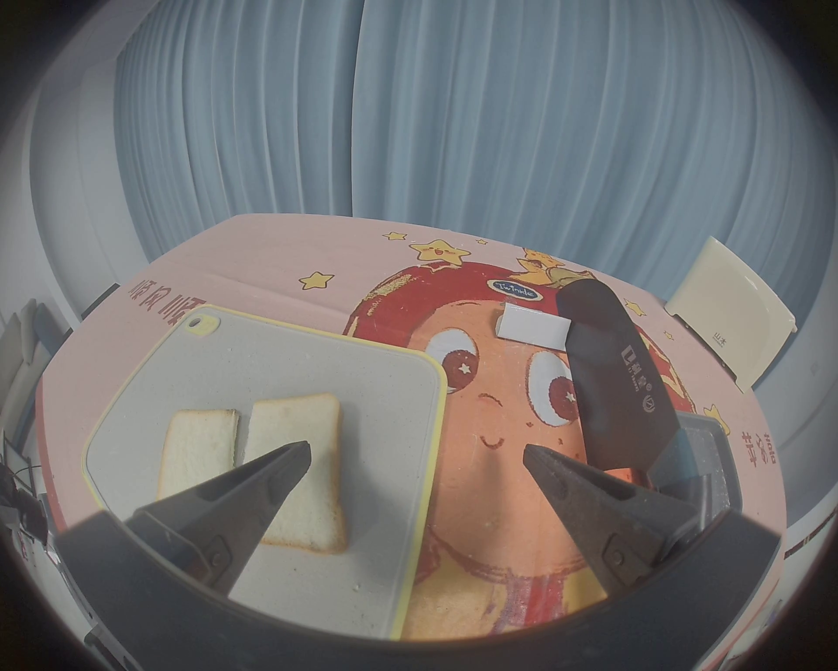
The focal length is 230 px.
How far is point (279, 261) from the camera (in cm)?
25.2
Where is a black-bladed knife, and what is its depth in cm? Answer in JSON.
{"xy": [615, 379], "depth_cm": 10.6}
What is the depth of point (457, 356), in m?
0.164
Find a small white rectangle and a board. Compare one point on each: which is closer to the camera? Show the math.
Small white rectangle: pixel (533, 326), depth ≈ 17.3 cm
Board: pixel (262, 368), depth ≈ 13.7 cm
Compare the depths: 13.7 < 17.3
Closer to the camera: board
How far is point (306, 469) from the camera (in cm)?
8.9
